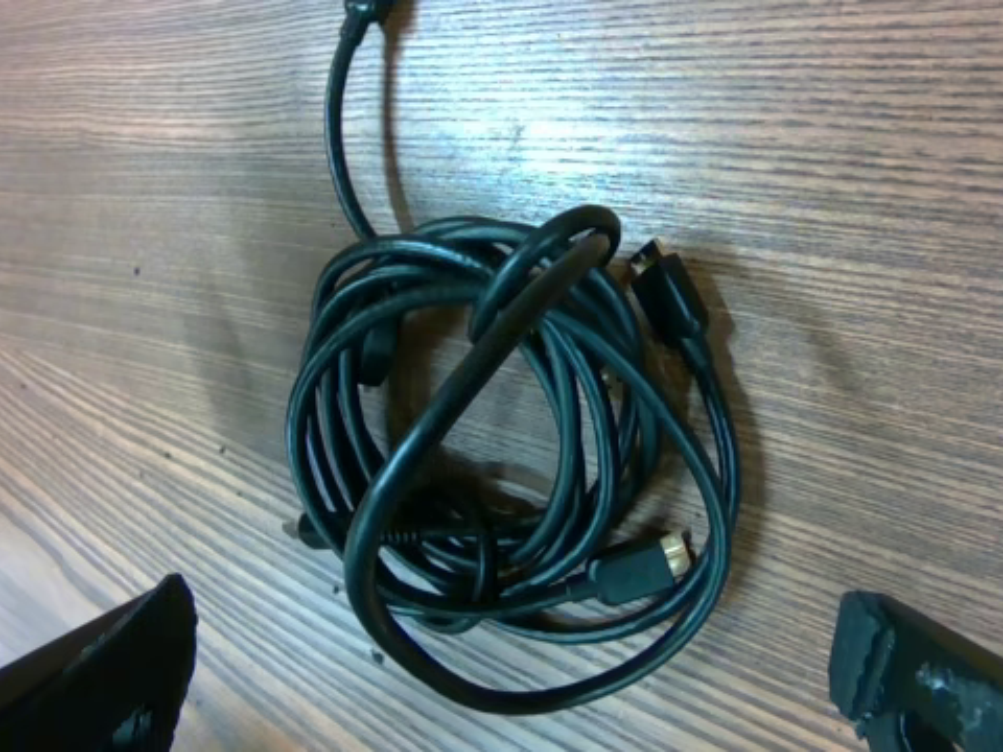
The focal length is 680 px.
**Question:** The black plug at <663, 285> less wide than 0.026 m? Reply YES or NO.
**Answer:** YES

